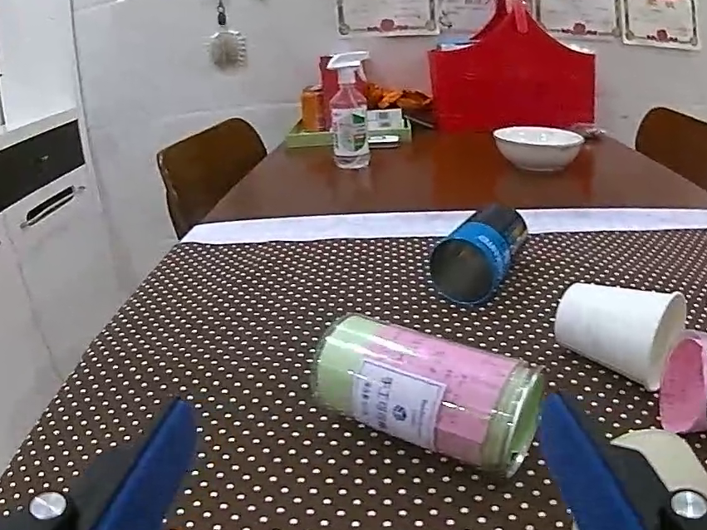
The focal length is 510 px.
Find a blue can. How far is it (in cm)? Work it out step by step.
Position in the image: (468, 265)
Edges: (450, 234), (508, 272)
Apparent size = sqrt((508 - 450)**2 + (272 - 234)**2) = 69 px
True size ~ 6.3 cm
Depth = focal length * true size / apparent size = 510 * 6.3 / 69 = 46.6 cm
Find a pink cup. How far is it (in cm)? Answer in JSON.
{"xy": [699, 362], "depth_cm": 27.6}
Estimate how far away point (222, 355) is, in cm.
40.2
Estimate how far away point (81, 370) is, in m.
0.38
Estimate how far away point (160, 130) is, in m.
1.43
